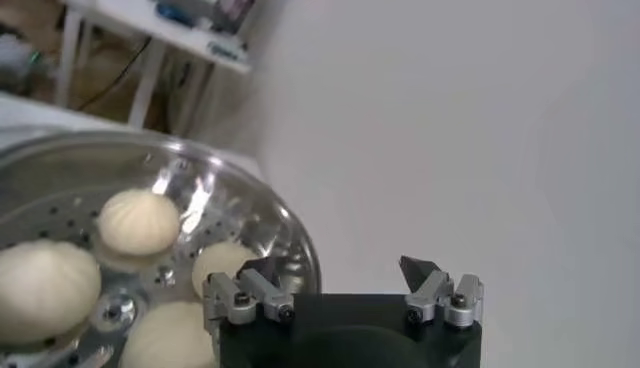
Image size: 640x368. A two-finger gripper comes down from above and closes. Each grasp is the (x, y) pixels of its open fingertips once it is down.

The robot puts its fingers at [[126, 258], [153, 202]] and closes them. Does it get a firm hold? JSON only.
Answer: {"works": true}

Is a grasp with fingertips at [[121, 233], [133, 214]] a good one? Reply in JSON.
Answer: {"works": false, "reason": "too_narrow"}

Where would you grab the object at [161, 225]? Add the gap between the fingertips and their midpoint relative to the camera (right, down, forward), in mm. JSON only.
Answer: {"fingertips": [[92, 215], [184, 234]], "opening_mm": 90, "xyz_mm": [-196, 43, 348]}

